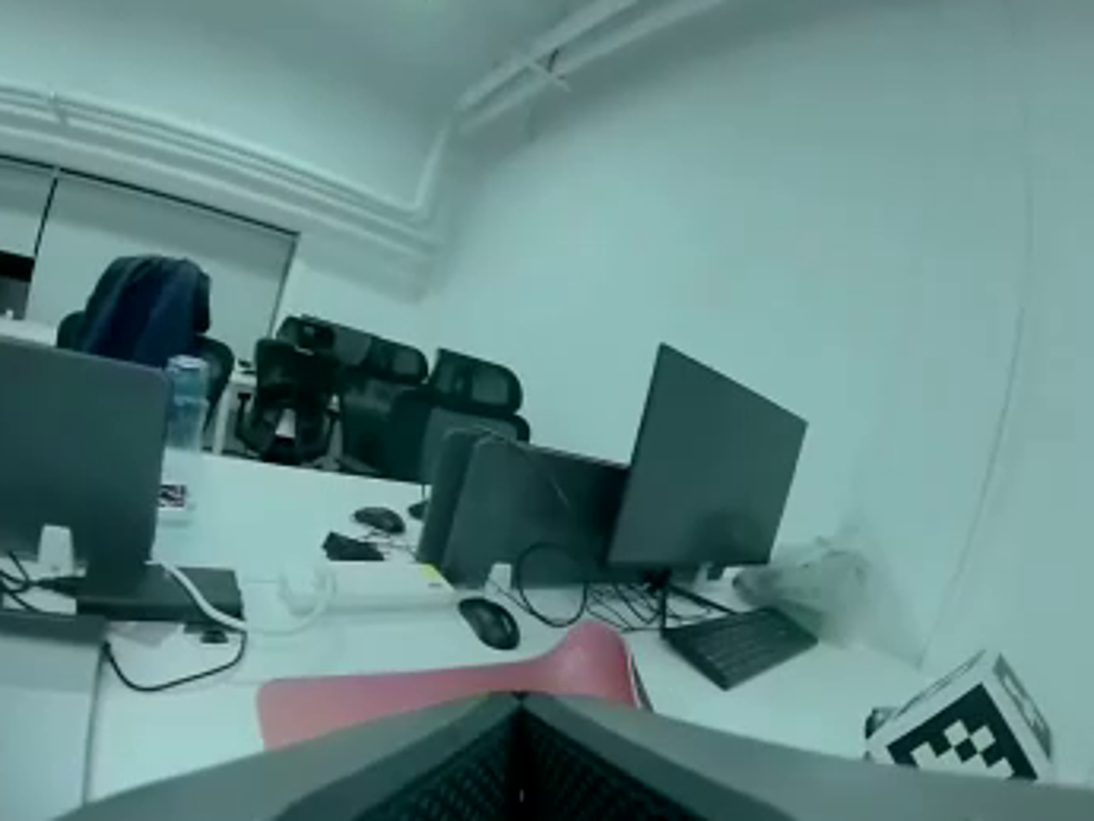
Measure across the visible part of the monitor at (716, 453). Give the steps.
Actual size ≈ 35.8 cm
Edges: (687, 568), (735, 380)
Apparent size = √((735 - 687)² + (568 - 380)²) = 194 px
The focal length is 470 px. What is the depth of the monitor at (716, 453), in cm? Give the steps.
Distance = focal length · actual size / apparent size = 470 · 35.8 / 194 = 86.7 cm
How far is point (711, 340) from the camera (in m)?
1.559
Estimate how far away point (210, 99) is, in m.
2.215
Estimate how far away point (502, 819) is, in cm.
9.4
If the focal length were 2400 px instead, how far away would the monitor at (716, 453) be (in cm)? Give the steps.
Distance = focal length · actual size / apparent size = 2400 · 35.8 / 194 = 442.9 cm
